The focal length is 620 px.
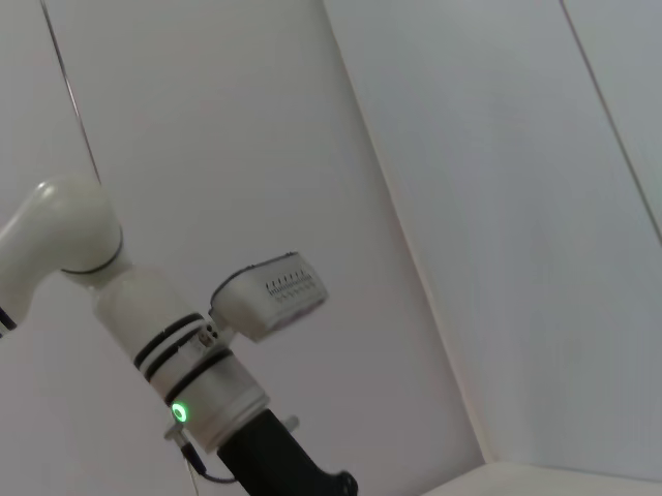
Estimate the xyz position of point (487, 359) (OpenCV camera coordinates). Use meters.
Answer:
(0.205, 0.150, 0.861)

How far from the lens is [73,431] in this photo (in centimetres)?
78.7

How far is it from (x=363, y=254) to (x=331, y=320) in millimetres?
109

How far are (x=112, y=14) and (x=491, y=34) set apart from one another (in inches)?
20.21

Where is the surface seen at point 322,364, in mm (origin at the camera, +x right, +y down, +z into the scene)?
(-22, 163, 887)

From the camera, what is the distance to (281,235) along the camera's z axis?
898 mm

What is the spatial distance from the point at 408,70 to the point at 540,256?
29.9 cm

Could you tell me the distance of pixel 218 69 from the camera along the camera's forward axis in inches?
35.22

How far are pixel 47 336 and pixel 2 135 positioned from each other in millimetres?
264

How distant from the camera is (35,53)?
2.734ft

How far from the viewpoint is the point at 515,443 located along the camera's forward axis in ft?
2.82

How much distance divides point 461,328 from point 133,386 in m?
0.45

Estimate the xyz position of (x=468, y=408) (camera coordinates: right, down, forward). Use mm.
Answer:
(192, 236, 931)

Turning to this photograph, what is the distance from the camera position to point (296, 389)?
87.2cm

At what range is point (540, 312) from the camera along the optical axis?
747 mm

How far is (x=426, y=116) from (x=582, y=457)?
1.517ft

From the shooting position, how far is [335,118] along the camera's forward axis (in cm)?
93.2

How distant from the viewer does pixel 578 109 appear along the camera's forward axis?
2.039 ft
